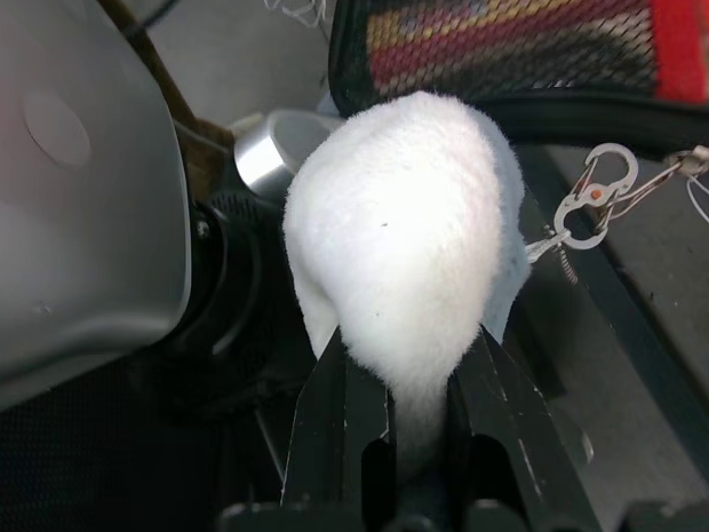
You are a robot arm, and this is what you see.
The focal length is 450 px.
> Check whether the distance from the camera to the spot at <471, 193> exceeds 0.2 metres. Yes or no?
no
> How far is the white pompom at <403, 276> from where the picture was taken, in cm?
I'd say 6.3 centimetres.
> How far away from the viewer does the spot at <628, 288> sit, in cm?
Maybe 75.8 centimetres.
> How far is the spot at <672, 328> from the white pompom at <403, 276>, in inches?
Roughly 32.8 inches in a straight line.
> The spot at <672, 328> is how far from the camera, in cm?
It's about 72.1 centimetres away.
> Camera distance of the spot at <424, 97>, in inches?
I'd say 3.1 inches.
